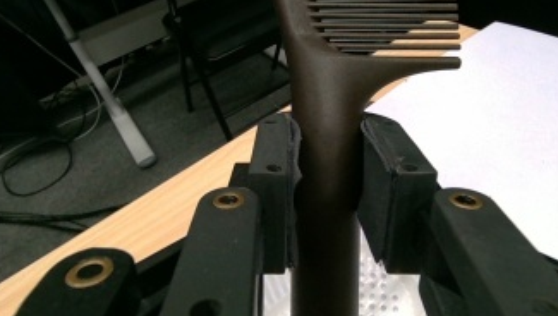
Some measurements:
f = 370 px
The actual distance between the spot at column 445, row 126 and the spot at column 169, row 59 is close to 175cm.
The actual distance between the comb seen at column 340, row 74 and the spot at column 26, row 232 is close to 146cm.
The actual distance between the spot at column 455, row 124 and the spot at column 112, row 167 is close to 130cm.
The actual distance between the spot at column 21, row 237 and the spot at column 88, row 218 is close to 22cm.
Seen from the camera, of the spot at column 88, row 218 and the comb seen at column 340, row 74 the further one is the spot at column 88, row 218.
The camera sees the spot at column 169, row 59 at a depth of 190cm.
